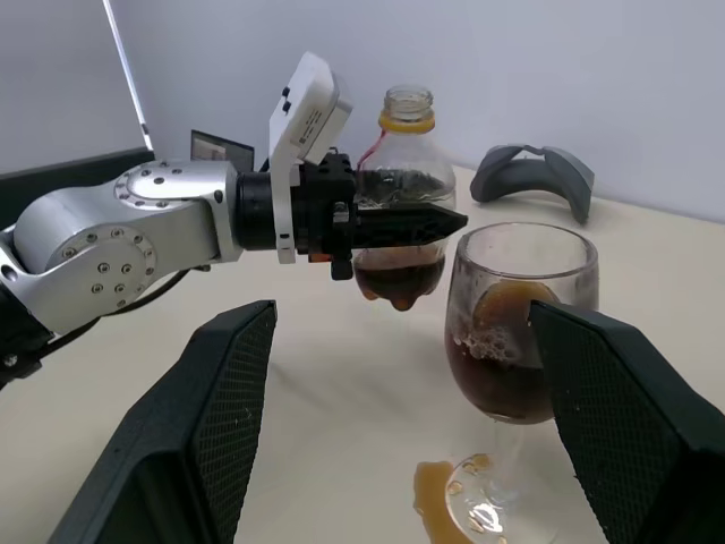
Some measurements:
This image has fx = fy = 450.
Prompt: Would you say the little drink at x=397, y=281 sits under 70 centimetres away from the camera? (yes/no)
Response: Yes.

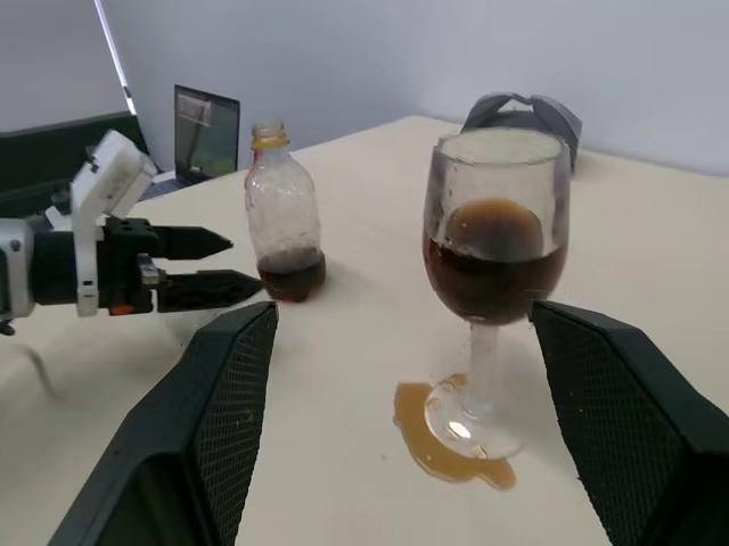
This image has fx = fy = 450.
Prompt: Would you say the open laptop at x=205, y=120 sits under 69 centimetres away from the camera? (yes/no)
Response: No.

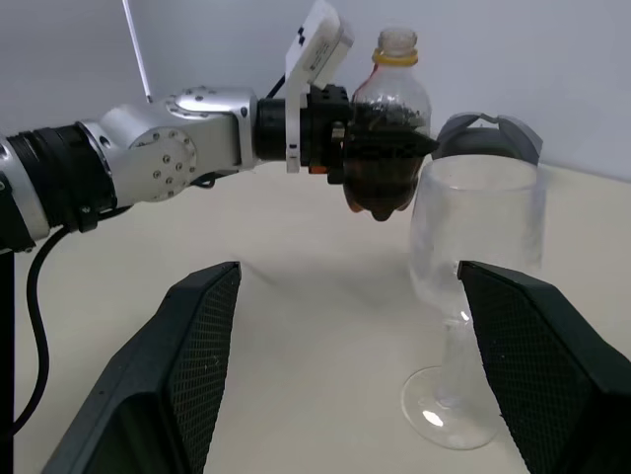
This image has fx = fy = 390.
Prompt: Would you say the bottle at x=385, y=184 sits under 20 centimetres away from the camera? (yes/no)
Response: No.

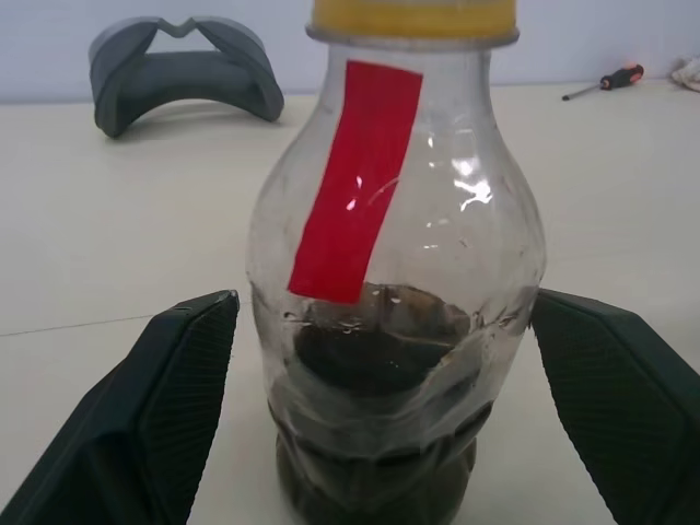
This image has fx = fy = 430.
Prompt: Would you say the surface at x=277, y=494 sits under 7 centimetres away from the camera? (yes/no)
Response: No.

